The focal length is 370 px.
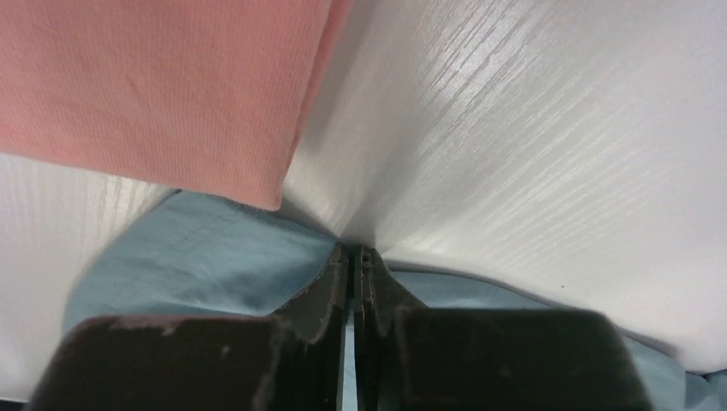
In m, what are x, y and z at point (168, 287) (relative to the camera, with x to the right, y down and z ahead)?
(-0.087, 0.036, 0.164)

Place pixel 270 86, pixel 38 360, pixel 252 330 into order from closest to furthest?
pixel 252 330, pixel 270 86, pixel 38 360

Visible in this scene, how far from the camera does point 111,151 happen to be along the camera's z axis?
8.3cm

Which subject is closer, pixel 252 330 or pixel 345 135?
pixel 252 330

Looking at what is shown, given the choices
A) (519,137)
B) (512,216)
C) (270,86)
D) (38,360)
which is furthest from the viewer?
(38,360)

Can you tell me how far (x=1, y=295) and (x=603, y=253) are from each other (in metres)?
0.287

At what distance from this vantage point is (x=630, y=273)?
6.04 inches

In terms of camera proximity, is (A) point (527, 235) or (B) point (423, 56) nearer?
(B) point (423, 56)

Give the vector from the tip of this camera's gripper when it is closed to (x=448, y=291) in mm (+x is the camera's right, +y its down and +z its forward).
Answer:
(40, 19, 10)

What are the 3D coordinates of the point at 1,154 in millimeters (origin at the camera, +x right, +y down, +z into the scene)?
(-115, -16, 117)

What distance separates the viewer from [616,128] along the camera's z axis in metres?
0.100

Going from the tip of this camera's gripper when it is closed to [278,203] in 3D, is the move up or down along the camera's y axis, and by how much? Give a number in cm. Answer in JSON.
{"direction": "up", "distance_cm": 1.9}

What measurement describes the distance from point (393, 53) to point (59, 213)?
0.447ft

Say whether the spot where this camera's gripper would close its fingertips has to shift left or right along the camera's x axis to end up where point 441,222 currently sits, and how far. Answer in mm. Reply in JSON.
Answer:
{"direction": "right", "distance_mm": 31}

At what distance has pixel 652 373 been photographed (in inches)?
8.57

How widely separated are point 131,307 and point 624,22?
0.713ft

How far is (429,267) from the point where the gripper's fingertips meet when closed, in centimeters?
3.2

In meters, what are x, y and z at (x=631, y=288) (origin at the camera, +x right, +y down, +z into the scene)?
(0.119, 0.037, 0.163)

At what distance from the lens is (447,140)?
10.6 cm

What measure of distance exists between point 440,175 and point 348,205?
0.033 m

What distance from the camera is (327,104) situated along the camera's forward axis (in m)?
0.098

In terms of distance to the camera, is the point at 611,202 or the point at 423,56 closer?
the point at 423,56

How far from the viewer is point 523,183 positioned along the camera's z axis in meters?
0.117

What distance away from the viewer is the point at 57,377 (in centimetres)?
3.0

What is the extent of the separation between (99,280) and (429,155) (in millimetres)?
160

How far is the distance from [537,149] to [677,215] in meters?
0.064

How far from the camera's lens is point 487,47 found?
0.085 meters
